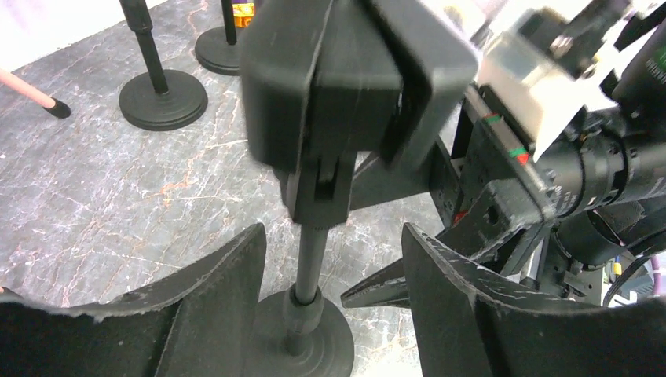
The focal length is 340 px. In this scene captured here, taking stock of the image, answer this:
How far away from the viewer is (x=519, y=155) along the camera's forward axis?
0.140 metres

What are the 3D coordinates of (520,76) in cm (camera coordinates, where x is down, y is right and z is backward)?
(-4.7, 7.5, -13.9)

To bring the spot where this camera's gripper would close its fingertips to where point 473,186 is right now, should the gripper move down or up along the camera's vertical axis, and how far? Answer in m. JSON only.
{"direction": "up", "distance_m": 0.020}

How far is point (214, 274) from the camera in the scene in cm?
9.0

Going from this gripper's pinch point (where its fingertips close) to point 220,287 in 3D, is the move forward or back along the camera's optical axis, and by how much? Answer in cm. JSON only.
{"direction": "back", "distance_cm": 5.9}

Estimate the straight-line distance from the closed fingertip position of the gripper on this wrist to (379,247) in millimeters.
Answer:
248

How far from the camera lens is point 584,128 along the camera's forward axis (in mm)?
168

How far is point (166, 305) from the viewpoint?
0.065 m

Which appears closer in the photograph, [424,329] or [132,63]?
[424,329]

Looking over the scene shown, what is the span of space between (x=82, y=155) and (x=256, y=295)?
38.7 cm

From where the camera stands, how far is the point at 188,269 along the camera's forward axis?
3.71 inches

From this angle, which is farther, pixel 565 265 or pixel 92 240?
pixel 565 265

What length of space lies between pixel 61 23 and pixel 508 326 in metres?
0.685

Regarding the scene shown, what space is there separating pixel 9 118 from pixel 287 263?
1.266ft

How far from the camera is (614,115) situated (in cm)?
16.9

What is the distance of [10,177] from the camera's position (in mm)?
368

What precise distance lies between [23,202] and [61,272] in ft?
0.330

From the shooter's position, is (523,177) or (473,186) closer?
(523,177)

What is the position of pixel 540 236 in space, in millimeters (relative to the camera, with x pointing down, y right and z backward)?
(18, 79, -132)

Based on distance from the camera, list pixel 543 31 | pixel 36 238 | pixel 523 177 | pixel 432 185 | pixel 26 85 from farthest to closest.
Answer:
1. pixel 26 85
2. pixel 36 238
3. pixel 432 185
4. pixel 523 177
5. pixel 543 31

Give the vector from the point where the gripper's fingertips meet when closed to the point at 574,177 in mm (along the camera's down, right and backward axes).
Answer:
(-25, 119, -18)

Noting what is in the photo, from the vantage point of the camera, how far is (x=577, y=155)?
0.549 feet

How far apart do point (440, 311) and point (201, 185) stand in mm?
361

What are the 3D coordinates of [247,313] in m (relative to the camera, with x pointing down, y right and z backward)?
(0.043, -0.031, -0.116)

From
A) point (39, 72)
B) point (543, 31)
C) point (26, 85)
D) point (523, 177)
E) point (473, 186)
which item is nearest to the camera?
point (543, 31)

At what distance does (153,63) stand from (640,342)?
1.589 feet

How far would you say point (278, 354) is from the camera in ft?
0.970
